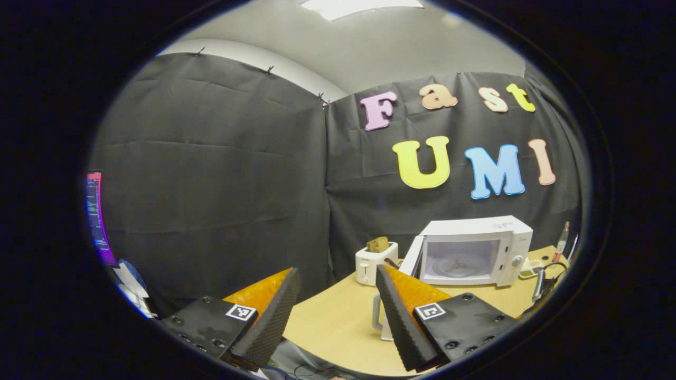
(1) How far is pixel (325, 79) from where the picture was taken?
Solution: Approximately 2.250 m
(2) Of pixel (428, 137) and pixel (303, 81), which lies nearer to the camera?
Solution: Pixel (428, 137)
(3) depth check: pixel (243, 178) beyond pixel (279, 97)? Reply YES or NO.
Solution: NO
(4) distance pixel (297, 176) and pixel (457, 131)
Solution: Approximately 1.007 m
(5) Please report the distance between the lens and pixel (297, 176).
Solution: Approximately 0.985 m
